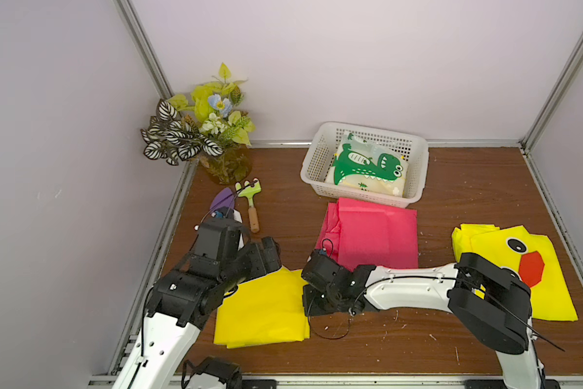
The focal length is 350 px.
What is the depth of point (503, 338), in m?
0.474
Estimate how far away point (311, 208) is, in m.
1.068
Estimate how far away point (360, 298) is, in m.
0.626
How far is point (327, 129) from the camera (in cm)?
115.3
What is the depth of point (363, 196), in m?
1.016
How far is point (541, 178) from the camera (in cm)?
120.1
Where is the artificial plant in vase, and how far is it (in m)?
(210, 124), 0.967 m
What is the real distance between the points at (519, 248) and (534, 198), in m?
0.227
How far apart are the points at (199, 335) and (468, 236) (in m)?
0.730
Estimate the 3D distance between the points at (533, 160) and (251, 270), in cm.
106.5
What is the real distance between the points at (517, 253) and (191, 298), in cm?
83.2
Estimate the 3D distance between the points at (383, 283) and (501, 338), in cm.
19.7
